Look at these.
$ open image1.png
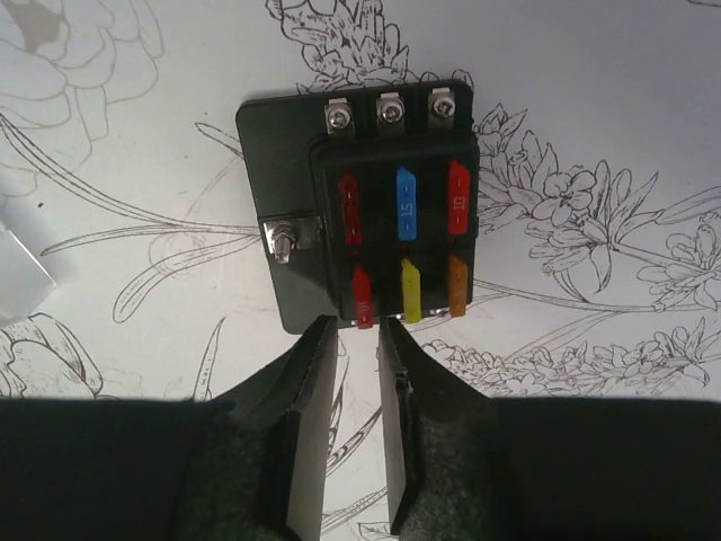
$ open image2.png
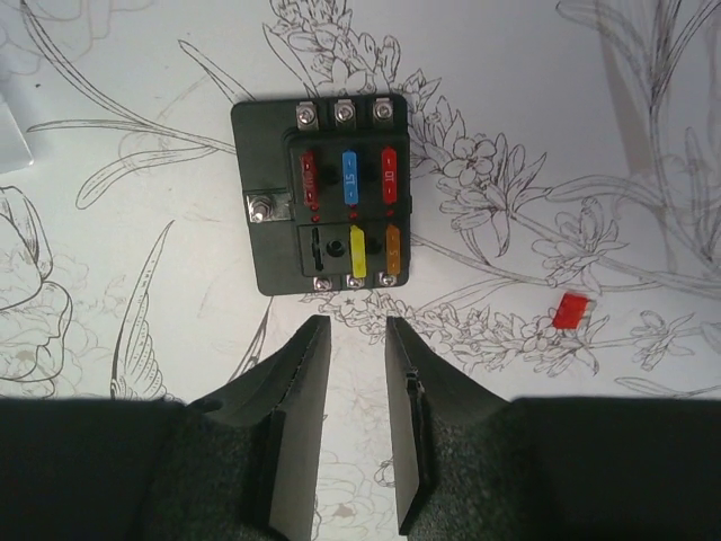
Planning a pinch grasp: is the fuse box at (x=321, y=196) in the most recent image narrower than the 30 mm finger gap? no
